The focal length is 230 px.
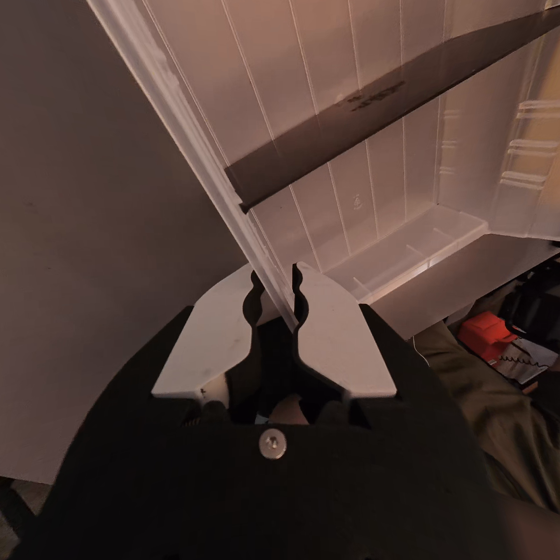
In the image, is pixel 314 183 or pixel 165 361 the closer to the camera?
pixel 165 361

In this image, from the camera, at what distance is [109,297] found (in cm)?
17.4

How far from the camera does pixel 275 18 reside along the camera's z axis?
12.7 centimetres

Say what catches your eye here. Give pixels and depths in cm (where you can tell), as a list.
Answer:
- tabletop [75,181]: 13.2 cm
- divider [363,121]: 11.5 cm
- bin [193,127]

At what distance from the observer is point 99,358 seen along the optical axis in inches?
7.79

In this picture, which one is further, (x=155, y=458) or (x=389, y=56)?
(x=389, y=56)

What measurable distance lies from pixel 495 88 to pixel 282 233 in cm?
17.9

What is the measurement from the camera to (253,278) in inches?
4.37

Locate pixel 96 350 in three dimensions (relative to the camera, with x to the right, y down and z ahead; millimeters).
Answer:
(-150, 58, 193)

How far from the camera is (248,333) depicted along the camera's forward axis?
8.1cm

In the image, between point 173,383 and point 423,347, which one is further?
point 423,347

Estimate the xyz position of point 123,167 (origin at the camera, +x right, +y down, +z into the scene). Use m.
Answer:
(-0.091, -0.065, 0.136)

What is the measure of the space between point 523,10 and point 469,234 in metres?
0.152

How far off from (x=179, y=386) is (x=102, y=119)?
0.143m

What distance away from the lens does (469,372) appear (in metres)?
0.425

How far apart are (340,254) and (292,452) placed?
205 mm

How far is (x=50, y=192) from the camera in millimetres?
130

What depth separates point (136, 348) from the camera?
0.676 ft
